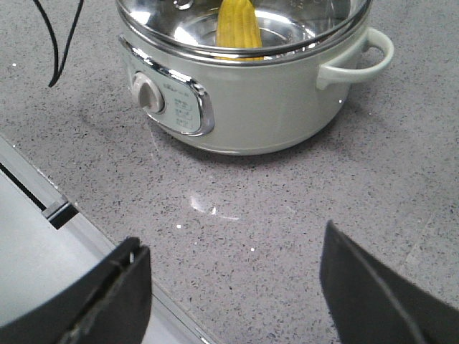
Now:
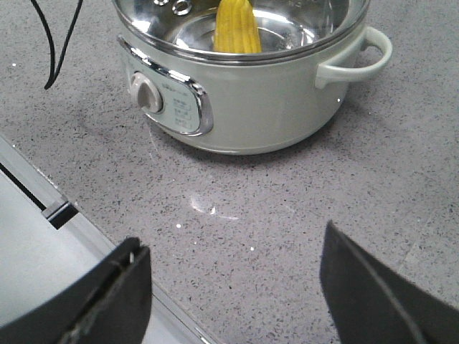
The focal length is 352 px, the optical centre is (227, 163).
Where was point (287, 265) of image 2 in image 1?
[288, 266]
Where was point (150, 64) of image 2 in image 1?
[151, 64]
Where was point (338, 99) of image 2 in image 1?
[340, 101]
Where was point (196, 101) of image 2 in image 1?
[197, 101]
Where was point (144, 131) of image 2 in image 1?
[144, 131]
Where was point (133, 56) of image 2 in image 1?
[134, 56]
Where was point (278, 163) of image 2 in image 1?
[279, 163]
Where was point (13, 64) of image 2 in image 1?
[14, 64]
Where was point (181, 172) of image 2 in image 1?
[181, 172]
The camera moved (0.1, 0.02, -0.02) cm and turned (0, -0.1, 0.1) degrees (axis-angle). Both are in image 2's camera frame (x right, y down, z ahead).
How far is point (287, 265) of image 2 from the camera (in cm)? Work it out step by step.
Match in image 1: (288, 266)
Lens distortion: small
Without the rotation = (288, 266) rotated by (0, 0.1, -0.1) degrees = (289, 266)
Parallax in x = 289 - 287 = 2 px, too small to triangulate
Depth ≈ 31.3 cm
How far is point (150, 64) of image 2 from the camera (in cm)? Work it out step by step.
Match in image 1: (151, 64)
Lens distortion: small
Without the rotation = (151, 64) rotated by (0, 0.1, -0.1) degrees = (151, 64)
Parallax in x = 151 - 150 = 1 px, too small to triangulate
Depth ≈ 29.9 cm
